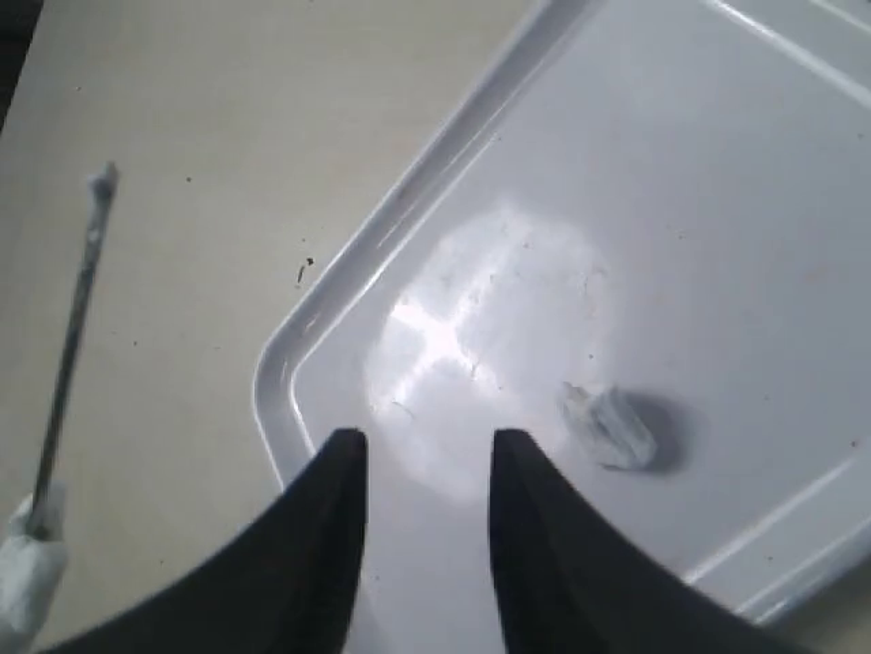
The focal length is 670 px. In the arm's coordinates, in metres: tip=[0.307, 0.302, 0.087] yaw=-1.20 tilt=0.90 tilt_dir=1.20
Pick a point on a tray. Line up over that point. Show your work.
Tray: at (636, 214)
Going straight down, the gripper lands at: (654, 467)
Offset right in the picture ≈ -0.003 m
Offset up in the picture ≈ 0.076 m
Picture right, in the arm's axes = (cos(yaw), sin(yaw)) = (cos(-1.20), sin(-1.20)) = (0.362, -0.932)
Picture up, in the arm's axes = (-sin(yaw), cos(yaw)) = (0.932, 0.362)
Move = offset right × picture right + offset up × picture up = -0.003 × (0.362, -0.932) + 0.076 × (0.932, 0.362) = (0.070, 0.030) m
Target = tip + move = (0.307, 0.302) + (0.070, 0.030) = (0.377, 0.332) m
Distance to move = √(0.070² + 0.030²) = 0.076 m
Lined up to begin with (within 0.02 m)? 0.076 ≥ 0.02, so no
